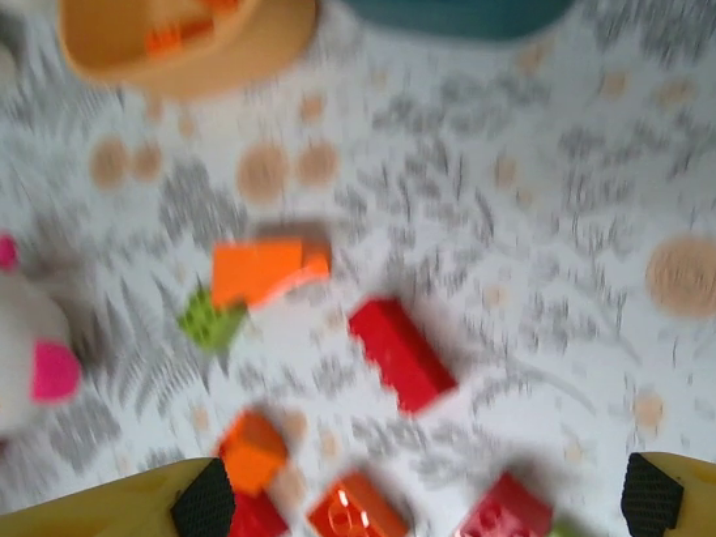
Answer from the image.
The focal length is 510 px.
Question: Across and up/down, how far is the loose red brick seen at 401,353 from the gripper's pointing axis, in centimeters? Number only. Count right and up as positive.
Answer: (-1.0, -6.8)

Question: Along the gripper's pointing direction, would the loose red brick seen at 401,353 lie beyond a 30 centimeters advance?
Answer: Nope.

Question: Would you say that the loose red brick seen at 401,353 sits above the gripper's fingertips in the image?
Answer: Yep.

